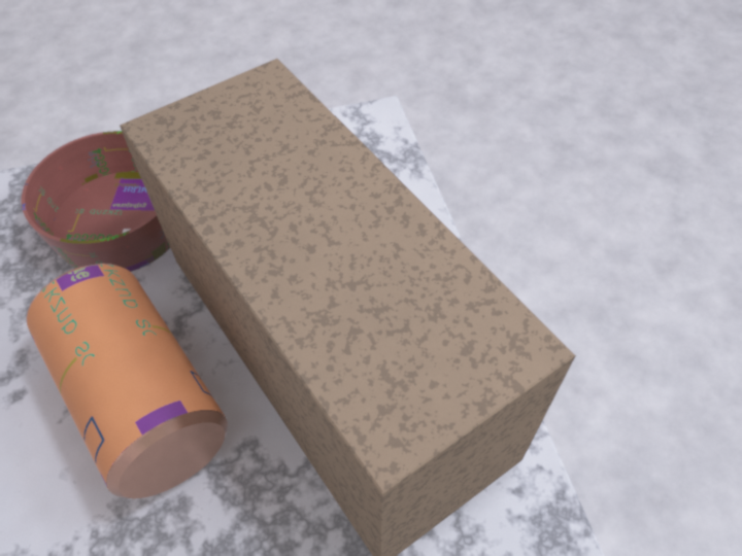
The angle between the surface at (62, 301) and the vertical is 77°.
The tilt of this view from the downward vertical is 35°.
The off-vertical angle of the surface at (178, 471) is 0°.
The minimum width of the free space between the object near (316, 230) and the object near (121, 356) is 2.8 centimeters.
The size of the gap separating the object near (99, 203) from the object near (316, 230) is 0.7 centimeters.
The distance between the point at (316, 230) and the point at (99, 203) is 24.0 centimeters.
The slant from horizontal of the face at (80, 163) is 82°.
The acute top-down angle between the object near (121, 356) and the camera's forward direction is 35°.
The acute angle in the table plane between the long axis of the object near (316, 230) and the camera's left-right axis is 55°.
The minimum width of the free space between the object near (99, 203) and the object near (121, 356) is 2.6 centimeters.
